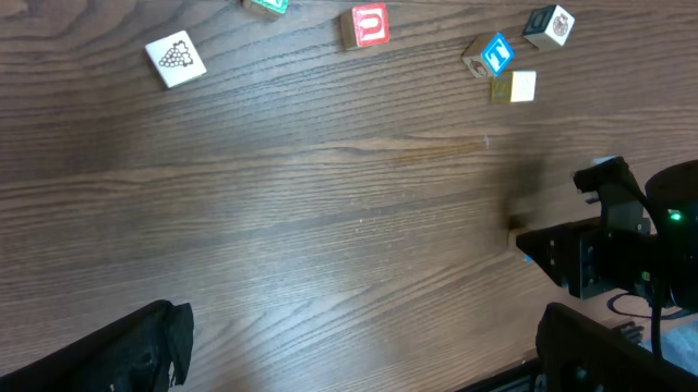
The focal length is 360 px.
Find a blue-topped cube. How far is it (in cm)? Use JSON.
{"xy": [488, 54], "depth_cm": 33.7}
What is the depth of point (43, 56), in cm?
24.6
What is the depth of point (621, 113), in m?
0.47
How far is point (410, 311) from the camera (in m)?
0.43
